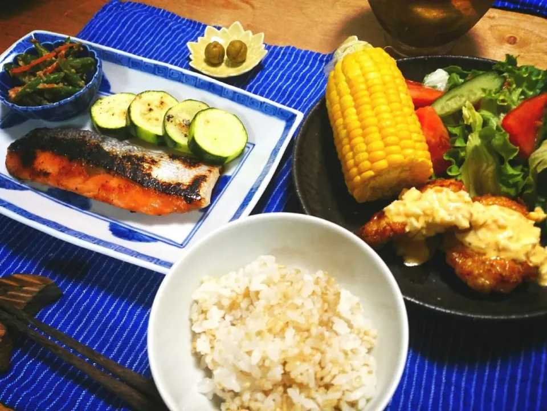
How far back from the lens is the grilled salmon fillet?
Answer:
46.2 centimeters
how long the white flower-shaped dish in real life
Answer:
6.3 centimeters
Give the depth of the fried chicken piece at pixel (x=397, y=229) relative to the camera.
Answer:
39.1 centimeters
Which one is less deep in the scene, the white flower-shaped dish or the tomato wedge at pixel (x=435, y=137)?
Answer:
the tomato wedge
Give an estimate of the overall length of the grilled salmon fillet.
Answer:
14.8 centimeters
